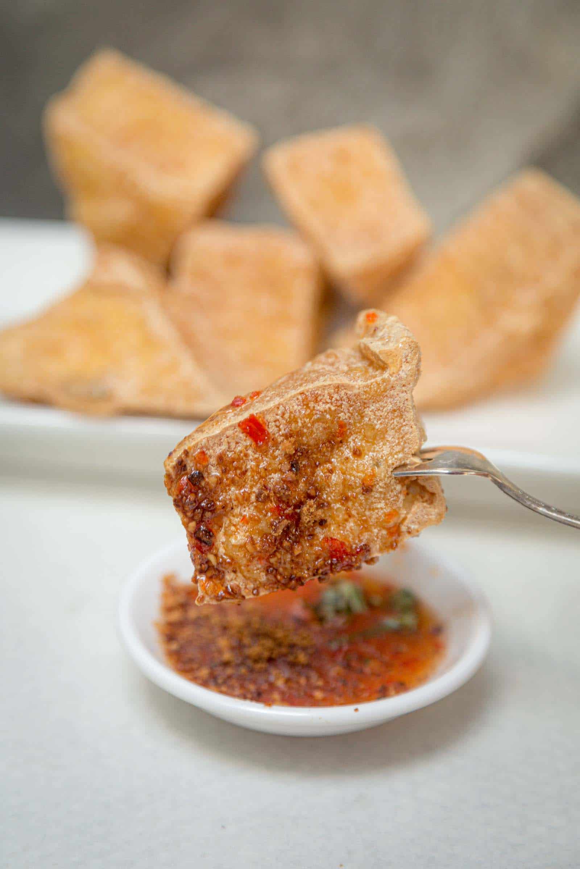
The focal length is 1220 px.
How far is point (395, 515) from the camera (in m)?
0.26
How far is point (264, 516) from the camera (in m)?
0.26
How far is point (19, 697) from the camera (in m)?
0.29
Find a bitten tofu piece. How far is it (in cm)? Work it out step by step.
Pixel: (306, 470)
Edges: (194, 574), (418, 371)
Span in the image = √((418 − 194)² + (574 − 371)²) = 302 px
Real span ≈ 6.5 cm
Distance = focal length × real span / span in the image = 1220 × 6.5 / 302 = 26.3 cm
